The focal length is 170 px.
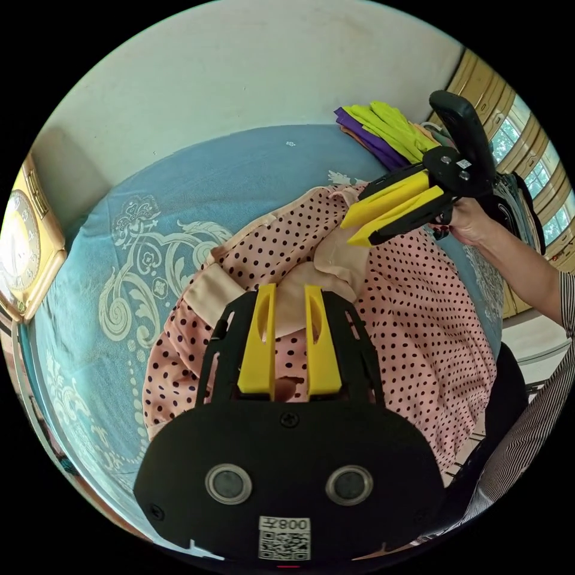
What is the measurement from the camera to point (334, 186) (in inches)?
11.66

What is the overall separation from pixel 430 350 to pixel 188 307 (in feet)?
1.172

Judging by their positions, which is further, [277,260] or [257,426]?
[277,260]

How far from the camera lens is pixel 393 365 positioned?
0.197 m

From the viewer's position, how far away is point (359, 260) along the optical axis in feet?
0.755

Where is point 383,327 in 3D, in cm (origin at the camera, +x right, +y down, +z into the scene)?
(12.8, 4.8, 20.9)

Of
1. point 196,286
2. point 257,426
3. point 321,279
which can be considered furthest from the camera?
point 321,279

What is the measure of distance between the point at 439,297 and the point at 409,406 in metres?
0.208

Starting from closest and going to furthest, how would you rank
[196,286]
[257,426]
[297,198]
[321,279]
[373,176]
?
[257,426] < [196,286] < [321,279] < [297,198] < [373,176]

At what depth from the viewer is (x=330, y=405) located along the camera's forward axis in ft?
0.167

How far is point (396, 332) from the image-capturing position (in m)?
0.209

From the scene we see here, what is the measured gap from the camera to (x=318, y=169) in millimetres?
312

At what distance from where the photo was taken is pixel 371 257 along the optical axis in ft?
0.815

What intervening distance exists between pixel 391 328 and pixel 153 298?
33.6 cm

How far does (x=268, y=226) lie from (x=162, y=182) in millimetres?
269

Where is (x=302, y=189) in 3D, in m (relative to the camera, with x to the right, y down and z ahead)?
(0.023, -0.196, 0.282)

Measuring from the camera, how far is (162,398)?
0.137 metres

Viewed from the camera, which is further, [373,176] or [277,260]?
[373,176]

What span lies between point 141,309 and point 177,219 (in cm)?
15.3

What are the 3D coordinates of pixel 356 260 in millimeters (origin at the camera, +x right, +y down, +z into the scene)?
(95, -47, 229)

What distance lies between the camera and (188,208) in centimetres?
23.3

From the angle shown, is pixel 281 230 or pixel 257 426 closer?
pixel 257 426

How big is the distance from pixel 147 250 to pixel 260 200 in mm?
205
